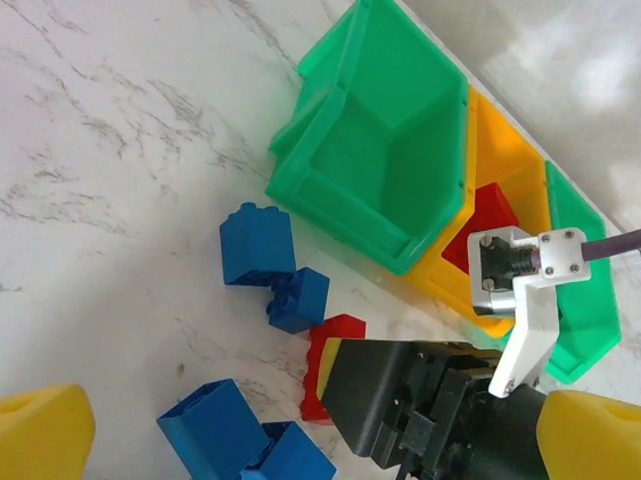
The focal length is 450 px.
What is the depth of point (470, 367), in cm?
20.5
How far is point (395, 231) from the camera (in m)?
0.31
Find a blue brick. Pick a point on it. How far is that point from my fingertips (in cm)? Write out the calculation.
Where the fingertips would meet: pixel (314, 410), depth ~ 9.5 cm
Blue brick: pixel (212, 429), depth ~ 20.5 cm
Forward = object depth - fingertip depth = 20.5 - 9.5 = 11.0 cm
Right of the fingertips ~ -4.6 cm
Down from the fingertips ~ 4.4 cm
Straight-line distance = sqrt(forward**2 + right**2 + down**2) = sqrt(11.0**2 + (-4.6)**2 + 4.4**2) = 12.7 cm
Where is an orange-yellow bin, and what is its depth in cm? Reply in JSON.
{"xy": [500, 156], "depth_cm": 42.5}
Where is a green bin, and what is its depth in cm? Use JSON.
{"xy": [371, 147], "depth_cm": 39.4}
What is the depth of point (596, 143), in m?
0.67
